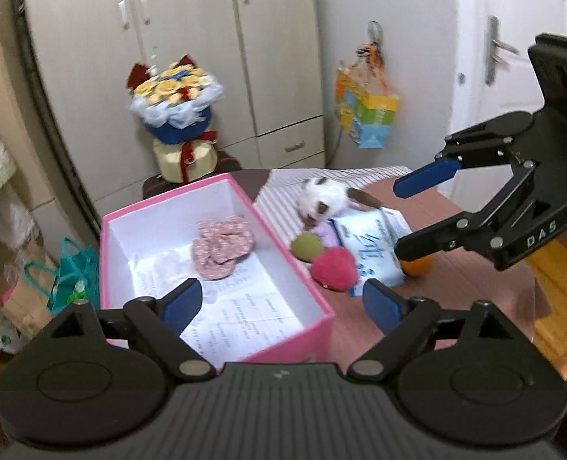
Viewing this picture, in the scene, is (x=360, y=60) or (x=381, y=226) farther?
(x=360, y=60)

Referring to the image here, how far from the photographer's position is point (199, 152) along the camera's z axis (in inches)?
32.77

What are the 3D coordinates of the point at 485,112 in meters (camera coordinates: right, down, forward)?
(0.647, -0.363, 0.718)

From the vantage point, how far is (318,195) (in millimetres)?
435

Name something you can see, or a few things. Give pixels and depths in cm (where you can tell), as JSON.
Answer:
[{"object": "pink box", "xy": [288, 257], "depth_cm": 29.7}, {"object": "pink patterned scrunchie", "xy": [223, 247], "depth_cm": 39.9}, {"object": "flower bouquet", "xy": [178, 120], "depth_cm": 67.6}, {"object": "orange ball", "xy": [419, 266]}, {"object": "red pompom", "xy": [334, 268], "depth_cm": 37.2}, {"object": "white-and-brown plush", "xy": [322, 203], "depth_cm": 43.2}]

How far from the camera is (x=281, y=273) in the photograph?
33.4cm

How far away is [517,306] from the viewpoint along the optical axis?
31.5 cm

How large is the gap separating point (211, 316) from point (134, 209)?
188 millimetres

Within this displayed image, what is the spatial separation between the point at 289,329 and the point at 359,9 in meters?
1.02

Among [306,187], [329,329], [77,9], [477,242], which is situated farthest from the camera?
[77,9]

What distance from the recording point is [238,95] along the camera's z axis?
1.00m

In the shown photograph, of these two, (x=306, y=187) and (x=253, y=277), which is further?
(x=306, y=187)

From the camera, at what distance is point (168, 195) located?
0.40 m

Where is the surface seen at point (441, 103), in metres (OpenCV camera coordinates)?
(0.447, -0.347, 0.684)

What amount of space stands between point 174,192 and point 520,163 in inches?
16.01

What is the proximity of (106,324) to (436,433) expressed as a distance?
97 millimetres

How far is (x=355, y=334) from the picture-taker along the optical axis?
0.34 meters

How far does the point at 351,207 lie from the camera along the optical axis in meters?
0.45
